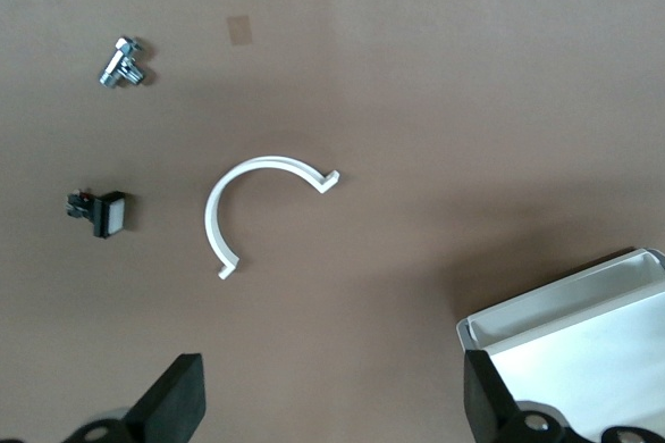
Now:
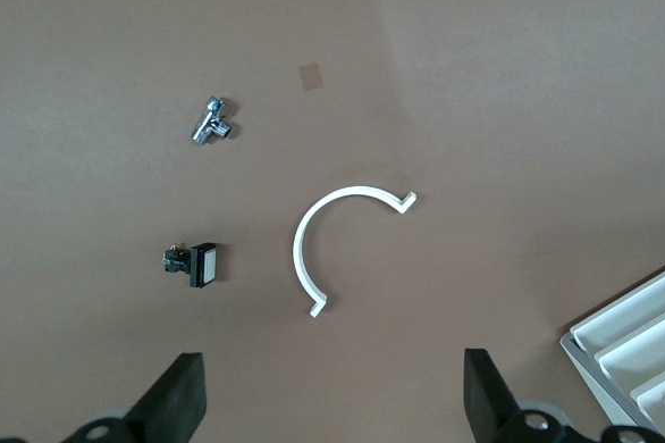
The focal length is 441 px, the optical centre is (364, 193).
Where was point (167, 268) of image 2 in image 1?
[69, 213]
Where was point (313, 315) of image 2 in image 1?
[222, 276]
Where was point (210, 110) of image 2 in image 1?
[121, 52]
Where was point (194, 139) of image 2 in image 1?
[101, 81]
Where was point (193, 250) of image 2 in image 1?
[97, 201]
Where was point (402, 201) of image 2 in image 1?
[324, 179]
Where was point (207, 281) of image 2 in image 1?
[112, 232]
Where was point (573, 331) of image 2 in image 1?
[470, 318]
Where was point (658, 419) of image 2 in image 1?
hidden
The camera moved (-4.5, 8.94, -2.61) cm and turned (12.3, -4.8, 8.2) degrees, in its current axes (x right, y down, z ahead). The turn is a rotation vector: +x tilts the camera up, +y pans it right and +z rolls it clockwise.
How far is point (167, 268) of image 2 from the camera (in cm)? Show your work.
Match in image 1: (69, 213)
Lens distortion: small
Without the rotation = (69, 213) rotated by (-12.3, 4.8, -8.2) degrees = (121, 346)
Disparity in y = 346 - 268 = 78 px
Pixels from centre = 346 - 193 = 153 px
Depth = (focal length * move down - pixels from centre * move ahead) / disparity = (441 * 8.94 - 153 * (-2.61)) / 78 = (3942.54 - (-399.33)) / 78 = 4341.87 / 78 = 55.7 cm
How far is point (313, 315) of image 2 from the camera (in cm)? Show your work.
Match in image 1: (222, 276)
Lens distortion: small
Without the rotation = (222, 276) rotated by (-12.3, 4.8, -8.2) degrees = (274, 395)
Disparity in y = 395 - 315 = 80 px
Pixels from centre = 395 - 193 = 202 px
Depth = (focal length * move down - pixels from centre * move ahead) / disparity = (441 * 8.94 - 202 * (-2.61)) / 80 = (3942.54 - (-527.22)) / 80 = 4469.76 / 80 = 55.9 cm
